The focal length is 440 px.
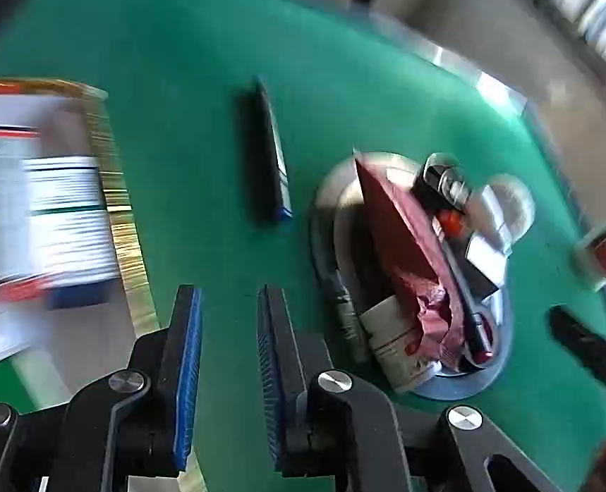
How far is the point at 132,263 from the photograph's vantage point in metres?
0.200

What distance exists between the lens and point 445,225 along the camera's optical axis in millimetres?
367

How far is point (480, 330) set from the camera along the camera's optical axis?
322 mm

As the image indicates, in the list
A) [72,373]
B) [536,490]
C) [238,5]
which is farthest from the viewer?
[238,5]

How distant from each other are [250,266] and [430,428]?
212 mm

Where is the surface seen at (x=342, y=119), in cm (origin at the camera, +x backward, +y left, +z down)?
(-41.9, -4.2, -12.4)

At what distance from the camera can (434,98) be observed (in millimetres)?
556

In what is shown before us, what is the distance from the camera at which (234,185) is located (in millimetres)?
308

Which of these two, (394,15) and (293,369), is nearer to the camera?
(293,369)

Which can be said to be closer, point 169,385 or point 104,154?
point 169,385

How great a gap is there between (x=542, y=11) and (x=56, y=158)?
5.740ft

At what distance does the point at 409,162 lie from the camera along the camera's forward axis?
437mm

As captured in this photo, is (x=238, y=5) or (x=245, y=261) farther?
(x=238, y=5)

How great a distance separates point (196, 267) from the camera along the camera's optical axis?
0.261 m

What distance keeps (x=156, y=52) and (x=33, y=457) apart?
36.0 centimetres

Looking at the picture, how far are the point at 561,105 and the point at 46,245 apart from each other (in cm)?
159.2

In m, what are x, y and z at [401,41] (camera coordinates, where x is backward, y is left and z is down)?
(-0.616, -0.165, -0.311)

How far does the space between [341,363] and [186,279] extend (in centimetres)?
11.3

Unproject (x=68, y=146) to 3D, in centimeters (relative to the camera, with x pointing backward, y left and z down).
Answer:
(-21.0, 12.9, -5.3)

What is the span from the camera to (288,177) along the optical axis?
1.114ft

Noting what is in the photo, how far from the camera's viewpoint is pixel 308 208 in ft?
1.093

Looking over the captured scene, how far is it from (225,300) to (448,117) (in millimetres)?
428

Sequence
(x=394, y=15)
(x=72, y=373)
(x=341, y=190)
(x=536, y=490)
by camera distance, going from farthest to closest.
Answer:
(x=394, y=15) → (x=341, y=190) → (x=72, y=373) → (x=536, y=490)
